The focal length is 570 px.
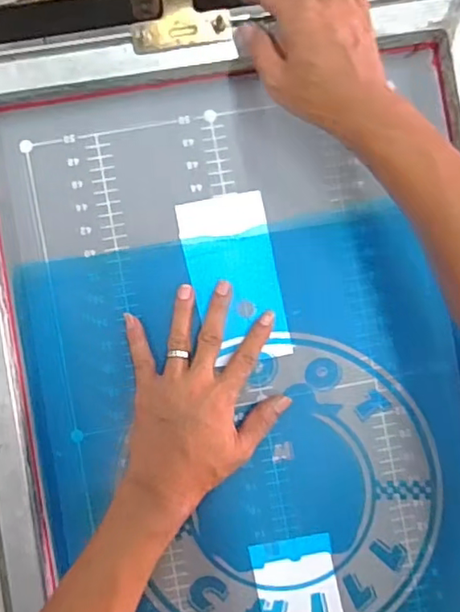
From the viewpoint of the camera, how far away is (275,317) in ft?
1.60

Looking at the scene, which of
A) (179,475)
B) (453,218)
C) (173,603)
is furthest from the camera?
(173,603)

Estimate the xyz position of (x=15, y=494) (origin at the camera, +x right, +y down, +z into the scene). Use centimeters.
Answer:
(-16.9, 14.9, 44.1)

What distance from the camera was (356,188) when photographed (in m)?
0.50

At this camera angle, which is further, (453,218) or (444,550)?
(444,550)

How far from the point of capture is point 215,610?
0.47m

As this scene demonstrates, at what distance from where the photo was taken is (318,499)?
0.48m

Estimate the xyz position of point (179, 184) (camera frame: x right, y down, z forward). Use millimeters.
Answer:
(-43, -104, 495)

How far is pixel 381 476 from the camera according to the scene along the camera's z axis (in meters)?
0.49

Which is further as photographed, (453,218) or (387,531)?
(387,531)

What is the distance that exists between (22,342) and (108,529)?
17.2 cm

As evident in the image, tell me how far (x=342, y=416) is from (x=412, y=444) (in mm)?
66

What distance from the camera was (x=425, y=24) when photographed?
0.49 metres

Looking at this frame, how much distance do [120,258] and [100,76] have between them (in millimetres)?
150

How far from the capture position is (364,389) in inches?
19.20

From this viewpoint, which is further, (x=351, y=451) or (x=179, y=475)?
(x=351, y=451)

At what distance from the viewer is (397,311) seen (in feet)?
1.61

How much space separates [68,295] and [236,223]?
0.16 metres

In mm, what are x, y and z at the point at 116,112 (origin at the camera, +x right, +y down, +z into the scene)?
(-97, -164, 492)

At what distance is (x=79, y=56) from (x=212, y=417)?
1.027 ft

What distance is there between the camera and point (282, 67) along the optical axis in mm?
405

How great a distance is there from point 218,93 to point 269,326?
20.5 cm

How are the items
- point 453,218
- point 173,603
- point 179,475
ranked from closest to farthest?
point 453,218, point 179,475, point 173,603
